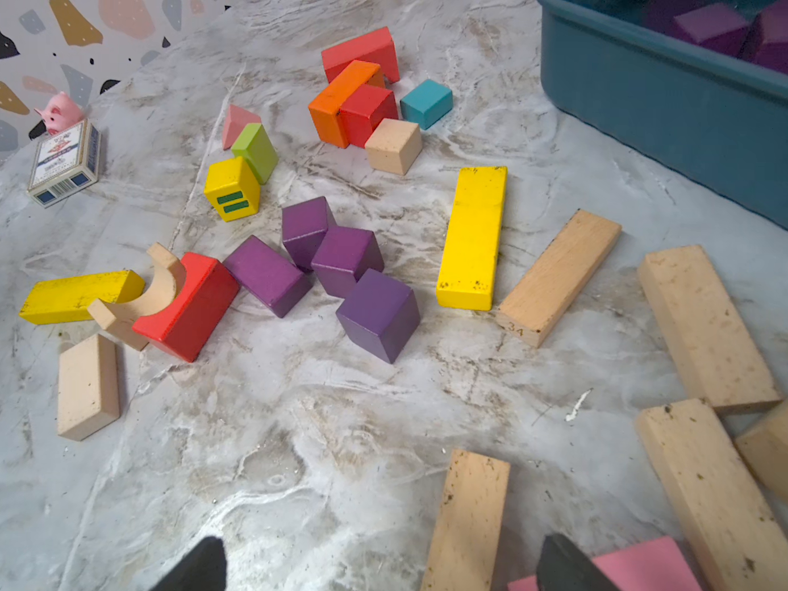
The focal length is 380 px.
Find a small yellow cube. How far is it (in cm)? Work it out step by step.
Location: (230, 190)
Edge pixels: (207, 198), (257, 181)
Size in pixels = √((257 - 207)² + (198 - 181)²) = 53 px
Actual size ≈ 3.9 cm
Depth = focal length · actual size / size in pixels = 380 · 3.9 / 53 = 28.0 cm
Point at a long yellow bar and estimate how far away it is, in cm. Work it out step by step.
Location: (466, 277)
Edge pixels: (447, 233), (499, 239)
Size in pixels = √((499 - 447)² + (239 - 233)²) = 52 px
Actual size ≈ 2.9 cm
Depth = focal length · actual size / size in pixels = 380 · 2.9 / 52 = 21.2 cm
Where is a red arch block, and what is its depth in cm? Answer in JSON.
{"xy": [178, 329], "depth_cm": 22.6}
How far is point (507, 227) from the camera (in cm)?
23.2
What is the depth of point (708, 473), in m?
0.140
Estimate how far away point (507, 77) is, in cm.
29.9
